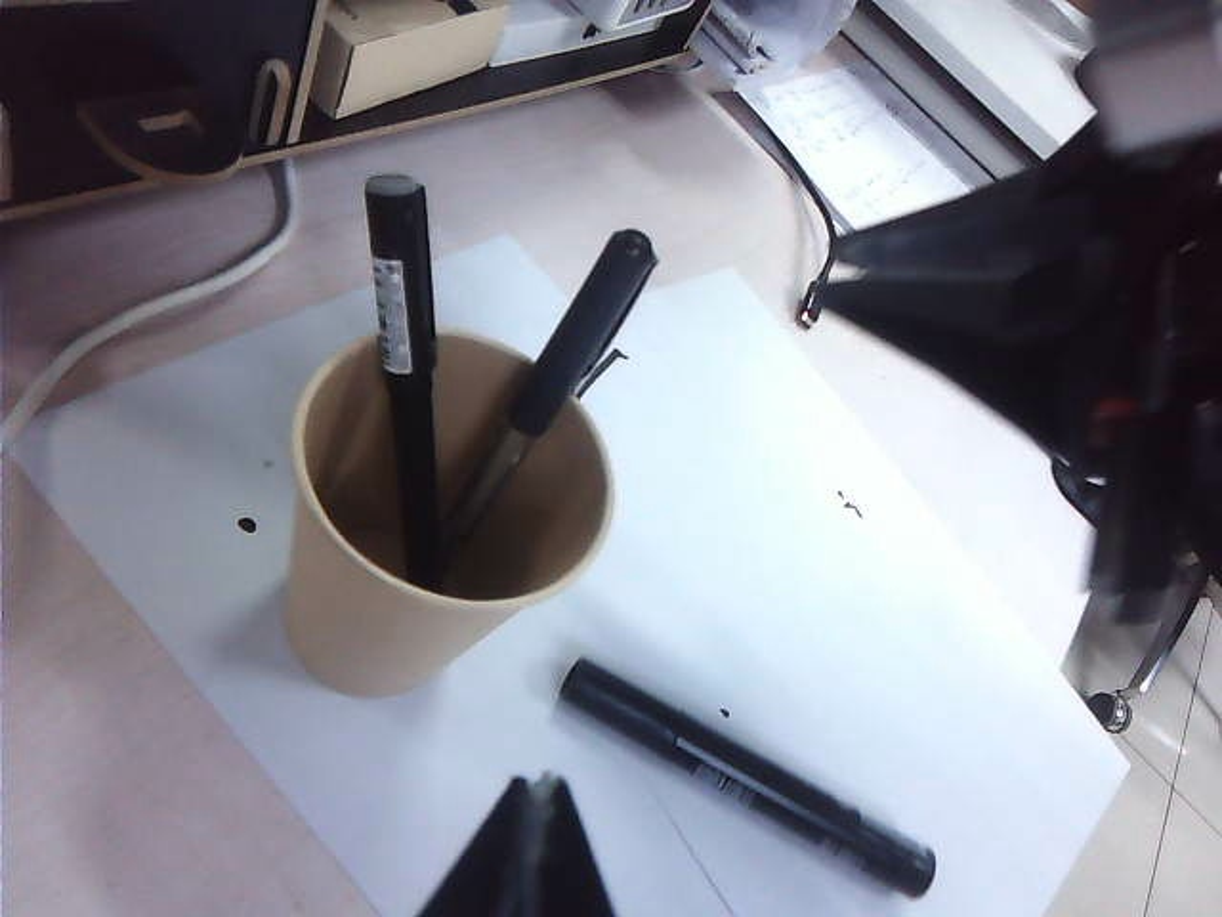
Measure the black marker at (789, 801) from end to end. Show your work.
Real size ≈ 14.5 cm
Edges: (565, 677), (931, 880)
Apparent size = √((931 − 565)² + (880 − 677)²) = 419 px
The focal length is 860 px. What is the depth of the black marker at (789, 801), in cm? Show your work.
Depth = focal length × real size / apparent size = 860 × 14.5 / 419 = 29.8 cm
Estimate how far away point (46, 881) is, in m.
0.20
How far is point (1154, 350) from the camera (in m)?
0.20
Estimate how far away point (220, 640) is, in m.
0.24
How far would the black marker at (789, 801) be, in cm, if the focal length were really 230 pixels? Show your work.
Depth = focal length × real size / apparent size = 230 × 14.5 / 419 = 8.0 cm
